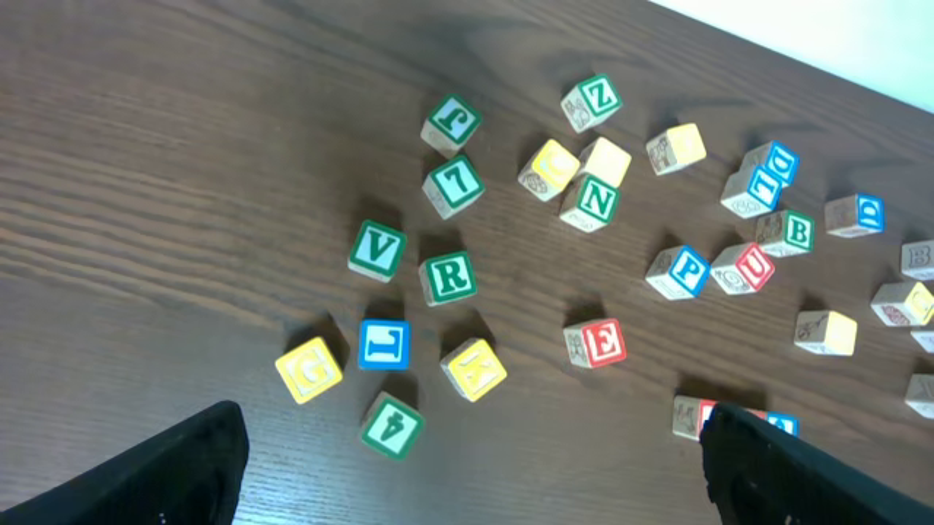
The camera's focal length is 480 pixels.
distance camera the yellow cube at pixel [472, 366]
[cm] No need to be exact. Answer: The yellow cube at pixel [472, 366] appears at a camera distance of 31 centimeters.
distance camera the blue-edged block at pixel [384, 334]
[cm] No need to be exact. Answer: The blue-edged block at pixel [384, 334] appears at a camera distance of 30 centimeters.
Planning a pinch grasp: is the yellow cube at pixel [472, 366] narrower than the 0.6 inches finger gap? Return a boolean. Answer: false
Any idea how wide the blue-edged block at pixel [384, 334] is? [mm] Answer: To fit around the blue-edged block at pixel [384, 334], the fingers should spread 31 millimeters.
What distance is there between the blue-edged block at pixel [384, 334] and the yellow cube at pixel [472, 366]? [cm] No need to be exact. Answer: Straight-line distance, the blue-edged block at pixel [384, 334] to the yellow cube at pixel [472, 366]: 6 centimeters.
